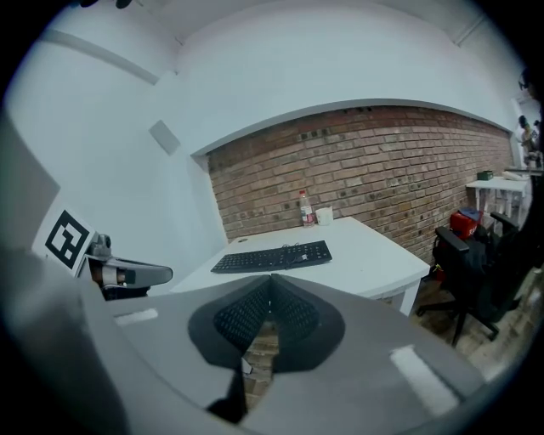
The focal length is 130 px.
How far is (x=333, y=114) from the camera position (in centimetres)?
66.5

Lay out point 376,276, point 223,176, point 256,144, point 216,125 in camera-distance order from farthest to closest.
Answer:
point 223,176, point 256,144, point 216,125, point 376,276

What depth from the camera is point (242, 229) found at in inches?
36.47

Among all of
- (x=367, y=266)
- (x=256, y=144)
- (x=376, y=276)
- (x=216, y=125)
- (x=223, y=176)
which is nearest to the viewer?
(x=376, y=276)

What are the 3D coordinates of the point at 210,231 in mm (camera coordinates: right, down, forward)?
(-435, 119, 844)

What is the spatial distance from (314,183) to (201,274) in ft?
2.55

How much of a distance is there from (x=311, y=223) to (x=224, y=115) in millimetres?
829

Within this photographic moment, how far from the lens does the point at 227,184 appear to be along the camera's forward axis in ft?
2.94

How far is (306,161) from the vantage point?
0.76 meters

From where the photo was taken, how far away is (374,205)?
28.05 inches

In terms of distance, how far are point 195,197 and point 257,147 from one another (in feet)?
1.73

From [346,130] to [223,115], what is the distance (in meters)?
0.77

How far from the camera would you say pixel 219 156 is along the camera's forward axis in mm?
870

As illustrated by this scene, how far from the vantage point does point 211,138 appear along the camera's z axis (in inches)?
27.41

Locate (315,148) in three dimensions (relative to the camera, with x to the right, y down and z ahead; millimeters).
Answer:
(271, -417, 735)

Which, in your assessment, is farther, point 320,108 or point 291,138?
point 291,138

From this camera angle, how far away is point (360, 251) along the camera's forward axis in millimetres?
360

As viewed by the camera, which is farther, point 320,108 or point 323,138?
point 323,138

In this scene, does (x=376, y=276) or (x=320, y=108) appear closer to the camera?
(x=376, y=276)

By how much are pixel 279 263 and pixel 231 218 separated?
636 mm

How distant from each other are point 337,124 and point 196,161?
99.2cm

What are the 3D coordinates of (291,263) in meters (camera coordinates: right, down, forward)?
(0.060, 0.153, 0.381)

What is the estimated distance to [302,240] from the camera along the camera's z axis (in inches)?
23.18
